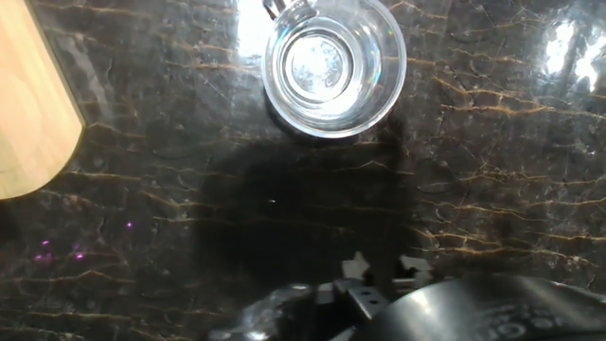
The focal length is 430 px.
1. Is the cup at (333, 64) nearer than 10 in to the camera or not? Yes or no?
No
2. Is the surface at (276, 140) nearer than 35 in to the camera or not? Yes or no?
Yes
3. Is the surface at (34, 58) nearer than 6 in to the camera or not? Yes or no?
No
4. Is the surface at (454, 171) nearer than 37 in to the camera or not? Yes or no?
Yes
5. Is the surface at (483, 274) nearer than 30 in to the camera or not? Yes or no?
Yes
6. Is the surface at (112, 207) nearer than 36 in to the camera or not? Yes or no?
Yes
